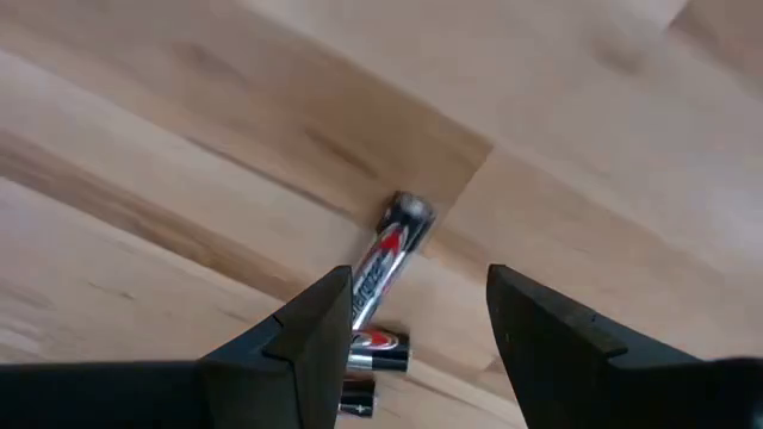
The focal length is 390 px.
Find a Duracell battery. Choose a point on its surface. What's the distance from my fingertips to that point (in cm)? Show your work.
Where the fingertips would meet: pixel (426, 280), depth ≈ 10.9 cm
Duracell battery: pixel (379, 347), depth ≈ 13.8 cm
Ahead = object depth - fingertip depth = 13.8 - 10.9 = 2.9 cm
Right of the fingertips ≈ -1.4 cm
Down from the fingertips ≈ 2.9 cm
Straight-line distance = √(ahead² + right² + down²) = √(2.9² + (-1.4)² + 2.9²) = 4.3 cm
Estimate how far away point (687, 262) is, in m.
0.123
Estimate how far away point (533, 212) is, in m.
0.119
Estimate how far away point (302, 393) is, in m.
0.062
